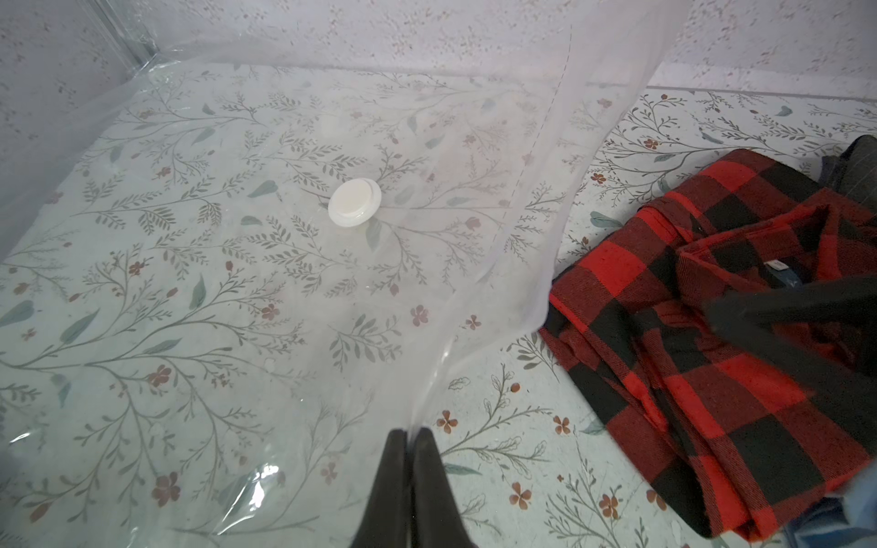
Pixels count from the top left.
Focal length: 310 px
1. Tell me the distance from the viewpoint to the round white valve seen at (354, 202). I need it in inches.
12.2 inches.
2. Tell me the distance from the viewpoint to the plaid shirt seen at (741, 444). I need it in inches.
7.5 inches.
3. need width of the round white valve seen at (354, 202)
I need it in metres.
0.059 metres.
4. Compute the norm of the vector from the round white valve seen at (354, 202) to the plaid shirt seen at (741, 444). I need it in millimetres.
334 millimetres.
